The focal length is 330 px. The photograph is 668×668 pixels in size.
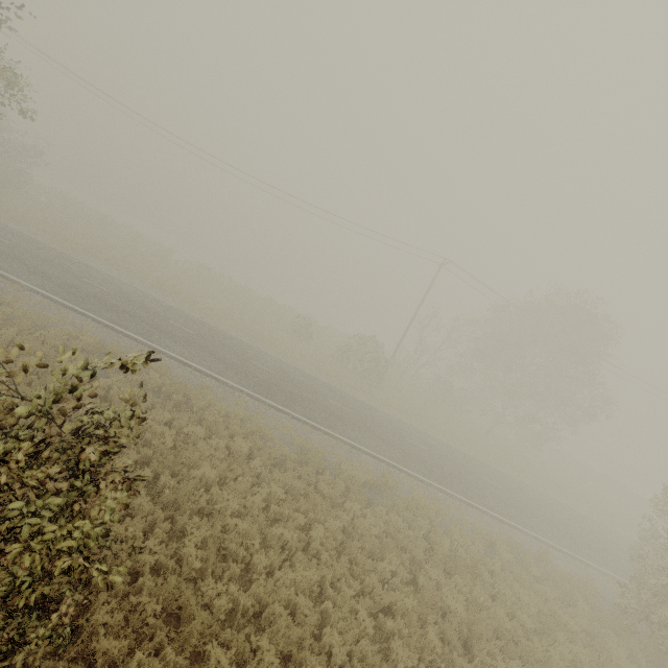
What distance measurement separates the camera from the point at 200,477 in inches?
353

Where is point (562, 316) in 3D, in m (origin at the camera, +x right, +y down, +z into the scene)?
(19.05, -1.44, 27.91)

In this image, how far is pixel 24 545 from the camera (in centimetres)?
303

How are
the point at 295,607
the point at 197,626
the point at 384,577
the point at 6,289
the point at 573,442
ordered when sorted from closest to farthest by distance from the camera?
the point at 197,626
the point at 295,607
the point at 384,577
the point at 6,289
the point at 573,442

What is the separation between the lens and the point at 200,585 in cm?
658

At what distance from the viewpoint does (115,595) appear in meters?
5.88

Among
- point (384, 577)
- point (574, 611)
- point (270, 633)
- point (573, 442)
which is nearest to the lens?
point (270, 633)

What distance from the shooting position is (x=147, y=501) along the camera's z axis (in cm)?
793

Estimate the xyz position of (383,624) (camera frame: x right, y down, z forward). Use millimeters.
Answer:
(1168, 6850, 7871)

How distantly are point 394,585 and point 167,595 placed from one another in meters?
5.92

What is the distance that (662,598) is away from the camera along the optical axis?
1188cm

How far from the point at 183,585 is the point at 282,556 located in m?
2.42

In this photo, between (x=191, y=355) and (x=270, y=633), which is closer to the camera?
(x=270, y=633)

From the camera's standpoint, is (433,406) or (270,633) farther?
(433,406)

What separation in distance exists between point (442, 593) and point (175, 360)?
13.2 meters

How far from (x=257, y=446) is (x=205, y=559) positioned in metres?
5.20

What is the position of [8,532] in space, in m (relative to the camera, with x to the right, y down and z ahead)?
(-3.36, 2.05, 3.45)

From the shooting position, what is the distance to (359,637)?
287 inches

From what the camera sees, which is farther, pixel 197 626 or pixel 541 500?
pixel 541 500

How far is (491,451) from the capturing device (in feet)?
87.1
